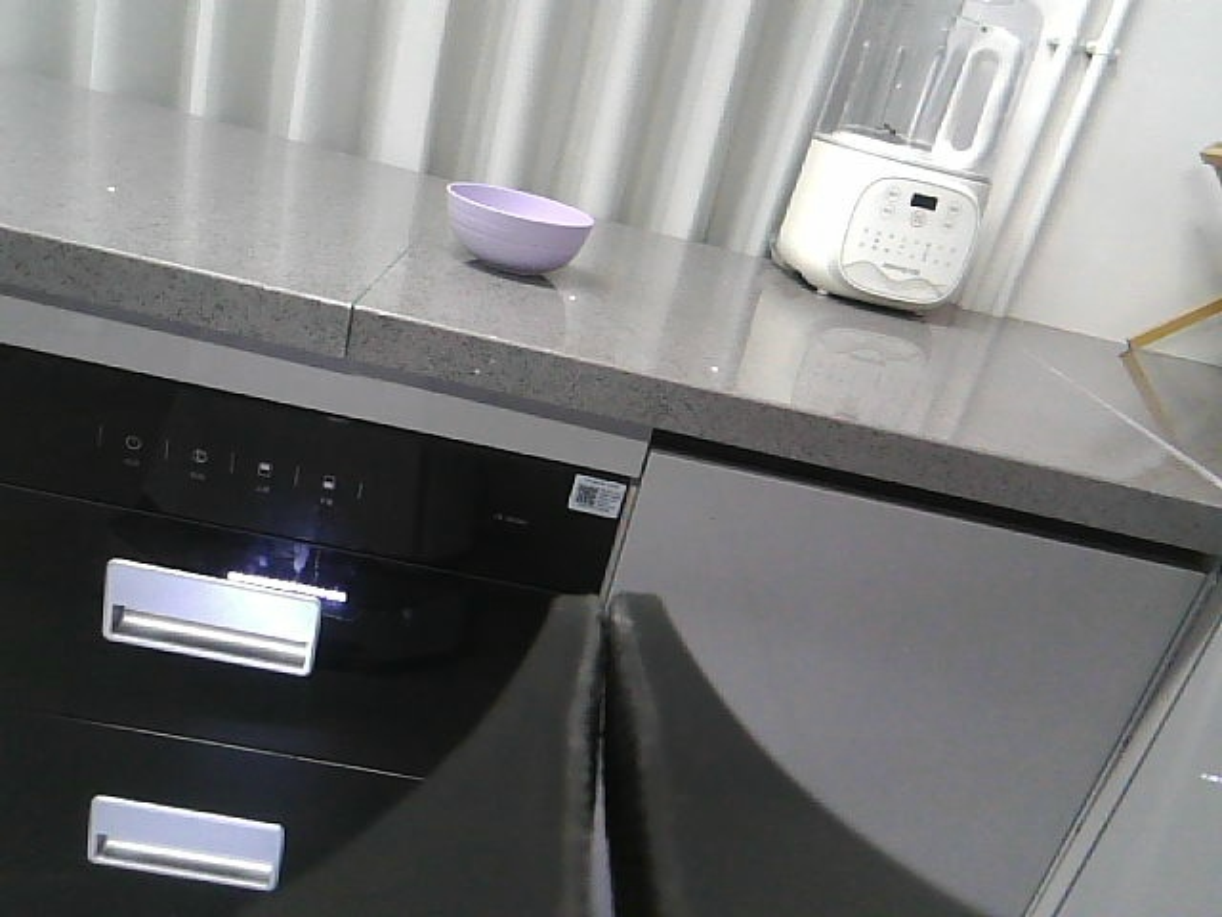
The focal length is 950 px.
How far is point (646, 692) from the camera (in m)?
0.091
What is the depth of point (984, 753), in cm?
84.1
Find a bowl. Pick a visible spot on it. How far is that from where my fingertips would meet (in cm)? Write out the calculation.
Where the fingertips would meet: pixel (611, 669), depth ≈ 12.0 cm
Bowl: pixel (527, 234), depth ≈ 81.2 cm
Ahead = object depth − fingertip depth = 81.2 − 12.0 = 69.2 cm
Right of the fingertips ≈ -7.1 cm
Down from the fingertips ≈ -20.0 cm
Total distance = √(ahead² + right² + down²) = √(69.2² + (-7.1)² + (-20.0)²) = 72.4 cm
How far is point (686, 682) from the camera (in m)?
0.094
